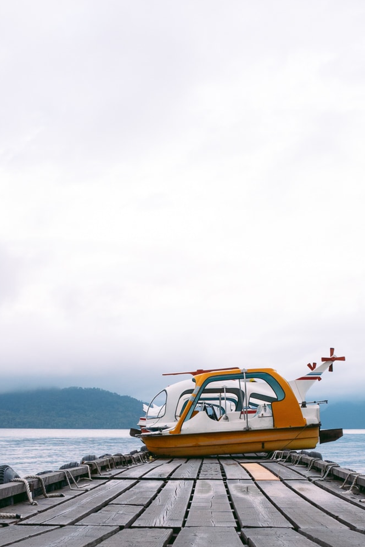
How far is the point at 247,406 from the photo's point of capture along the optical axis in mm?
13258

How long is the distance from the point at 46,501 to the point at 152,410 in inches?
493

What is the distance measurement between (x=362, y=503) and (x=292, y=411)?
717 cm

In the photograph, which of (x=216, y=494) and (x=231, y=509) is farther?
(x=216, y=494)

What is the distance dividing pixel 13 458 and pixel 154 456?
3050 cm

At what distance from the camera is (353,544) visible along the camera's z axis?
3.10m

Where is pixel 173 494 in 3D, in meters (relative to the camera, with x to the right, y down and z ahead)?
(-0.10, 2.58, 5.88)

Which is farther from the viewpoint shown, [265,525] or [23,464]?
[23,464]

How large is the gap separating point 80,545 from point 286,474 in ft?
21.0

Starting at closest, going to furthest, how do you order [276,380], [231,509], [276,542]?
[276,542], [231,509], [276,380]

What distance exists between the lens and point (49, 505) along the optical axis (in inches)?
202

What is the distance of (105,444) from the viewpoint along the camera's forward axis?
6535 cm

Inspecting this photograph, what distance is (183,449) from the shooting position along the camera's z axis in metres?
12.8

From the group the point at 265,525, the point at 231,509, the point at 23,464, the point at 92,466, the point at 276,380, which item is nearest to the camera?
the point at 265,525

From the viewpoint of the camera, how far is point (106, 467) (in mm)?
9880

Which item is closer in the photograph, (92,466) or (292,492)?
(292,492)

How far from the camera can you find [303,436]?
40.8 feet

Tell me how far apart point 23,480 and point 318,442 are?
910 cm

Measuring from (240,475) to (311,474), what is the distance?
1.39 meters

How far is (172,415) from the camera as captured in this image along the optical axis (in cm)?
1645

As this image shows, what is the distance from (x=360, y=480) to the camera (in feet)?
20.9

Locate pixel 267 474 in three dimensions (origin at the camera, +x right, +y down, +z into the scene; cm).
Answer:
(141, 341, 843)

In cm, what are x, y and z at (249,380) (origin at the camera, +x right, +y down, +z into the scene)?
(169, 281, 1296)
